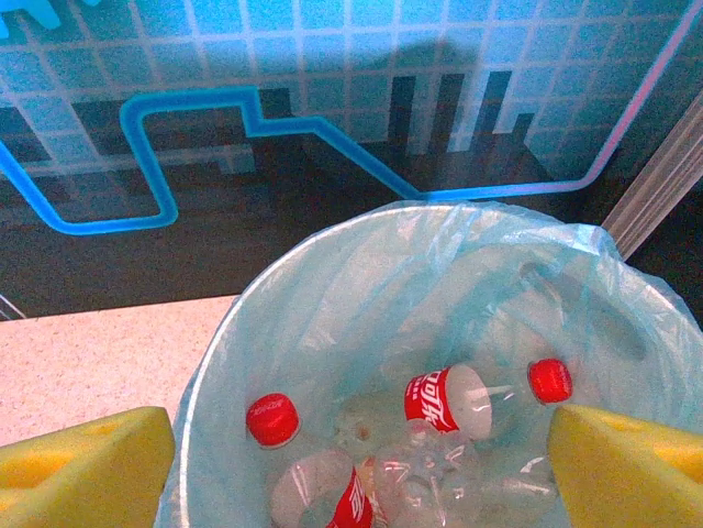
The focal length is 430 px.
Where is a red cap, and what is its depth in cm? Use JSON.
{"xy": [271, 415], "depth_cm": 26.4}
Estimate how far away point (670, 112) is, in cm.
43.2
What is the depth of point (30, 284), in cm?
50.3
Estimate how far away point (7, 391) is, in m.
0.496
